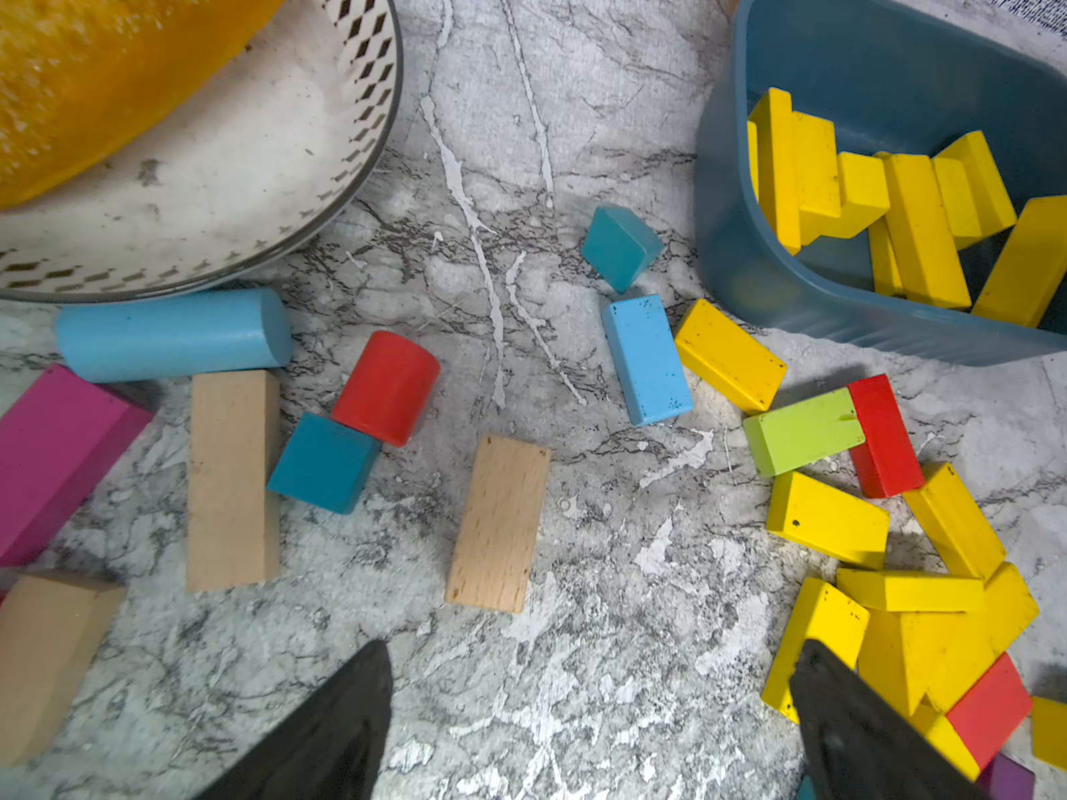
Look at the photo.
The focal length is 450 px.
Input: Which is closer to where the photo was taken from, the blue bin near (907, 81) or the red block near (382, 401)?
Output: the red block
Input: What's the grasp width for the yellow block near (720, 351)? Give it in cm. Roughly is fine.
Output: 3 cm
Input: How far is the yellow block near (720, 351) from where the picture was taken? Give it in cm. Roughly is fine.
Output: 22 cm
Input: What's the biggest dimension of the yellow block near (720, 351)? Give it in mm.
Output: 58 mm
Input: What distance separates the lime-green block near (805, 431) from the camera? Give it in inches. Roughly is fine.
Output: 9 in
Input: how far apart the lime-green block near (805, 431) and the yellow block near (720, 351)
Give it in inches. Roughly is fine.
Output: 2 in
